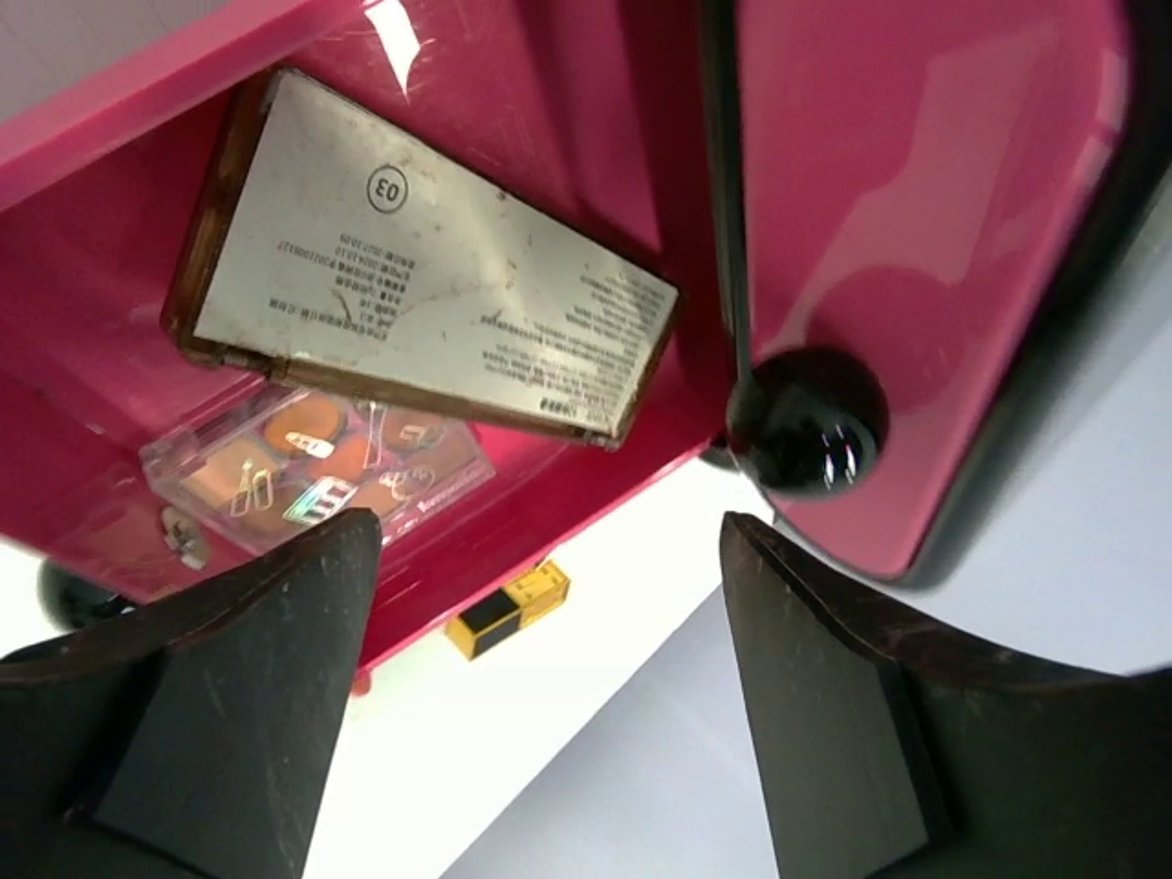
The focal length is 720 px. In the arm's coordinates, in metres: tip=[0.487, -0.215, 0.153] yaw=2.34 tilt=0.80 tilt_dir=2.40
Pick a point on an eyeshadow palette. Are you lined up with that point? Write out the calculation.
Eyeshadow palette: pixel (303, 467)
Spot straight below the gripper: (417, 421)
Error right in the picture ≈ -0.024 m
Error up in the picture ≈ -0.015 m
Picture right, in the arm's axes = (cos(yaw), sin(yaw)) = (cos(2.34), sin(2.34)) = (-0.696, 0.718)
Picture up, in the arm's axes = (-sin(yaw), cos(yaw)) = (-0.718, -0.696)
Move = error right * picture right + error up * picture up = -0.024 * (-0.696, 0.718) + (-0.015) * (-0.718, -0.696) = (0.027, -0.007) m
Target = tip + move = (0.487, -0.215) + (0.027, -0.007) = (0.514, -0.222) m
Distance to move = sqrt(0.027^2 + (-0.007)^2) = 0.028 m
Lined up (within 0.02 m)? 0.028 >= 0.02, so no
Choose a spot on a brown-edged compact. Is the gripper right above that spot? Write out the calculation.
Brown-edged compact: pixel (422, 266)
Spot straight below the gripper: (417, 421)
Error right in the picture ≈ 0.011 m
Error up in the picture ≈ 0.036 m
Picture right, in the arm's axes = (cos(yaw), sin(yaw)) = (cos(2.34), sin(2.34)) = (-0.696, 0.718)
Picture up, in the arm's axes = (-sin(yaw), cos(yaw)) = (-0.718, -0.696)
Move = error right * picture right + error up * picture up = 0.011 * (-0.696, 0.718) + 0.036 * (-0.718, -0.696) = (-0.034, -0.017) m
Target = tip + move = (0.487, -0.215) + (-0.034, -0.017) = (0.453, -0.232) m
Distance to move = sqrt((-0.034)^2 + (-0.017)^2) = 0.038 m
Lined up (within 0.02 m)? 0.038 >= 0.02, so no
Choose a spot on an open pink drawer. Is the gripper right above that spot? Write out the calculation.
Open pink drawer: pixel (916, 220)
Spot straight below the gripper: (417, 421)
Error right in the picture ≈ 0.041 m
Error up in the picture ≈ 0.067 m
Picture right, in the arm's axes = (cos(yaw), sin(yaw)) = (cos(2.34), sin(2.34)) = (-0.696, 0.718)
Picture up, in the arm's axes = (-sin(yaw), cos(yaw)) = (-0.718, -0.696)
Move = error right * picture right + error up * picture up = 0.041 * (-0.696, 0.718) + 0.067 * (-0.718, -0.696) = (-0.077, -0.017) m
Target = tip + move = (0.487, -0.215) + (-0.077, -0.017) = (0.410, -0.232) m
Distance to move = sqrt((-0.077)^2 + (-0.017)^2) = 0.079 m
Lined up (within 0.02 m)? 0.079 >= 0.02, so no
